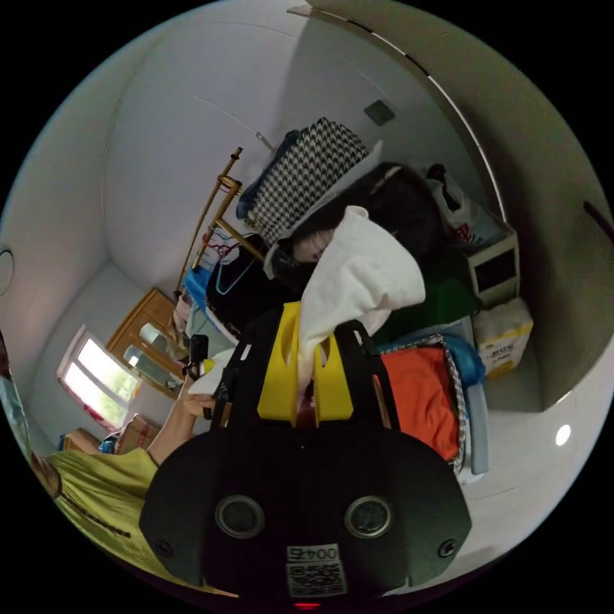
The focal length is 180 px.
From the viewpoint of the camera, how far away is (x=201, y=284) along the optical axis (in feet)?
4.887

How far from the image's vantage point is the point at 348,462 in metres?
0.042

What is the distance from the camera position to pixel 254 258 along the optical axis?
1.141 meters

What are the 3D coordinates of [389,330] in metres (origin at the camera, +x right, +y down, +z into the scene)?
(0.388, 0.088, 0.770)

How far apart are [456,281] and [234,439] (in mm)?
757

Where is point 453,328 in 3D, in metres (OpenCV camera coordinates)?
(0.685, 0.076, 0.656)

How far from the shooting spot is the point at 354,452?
4.4cm

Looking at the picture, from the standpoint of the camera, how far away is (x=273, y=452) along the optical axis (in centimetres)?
4.5

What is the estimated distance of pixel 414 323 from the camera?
68.0 cm

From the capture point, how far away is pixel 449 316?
22.13 inches

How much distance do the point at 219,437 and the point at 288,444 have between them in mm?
23

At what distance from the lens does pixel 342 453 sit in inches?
1.74

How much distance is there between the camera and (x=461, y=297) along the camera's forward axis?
512mm

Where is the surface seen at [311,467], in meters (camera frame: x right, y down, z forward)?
(0.002, 0.046, 0.041)
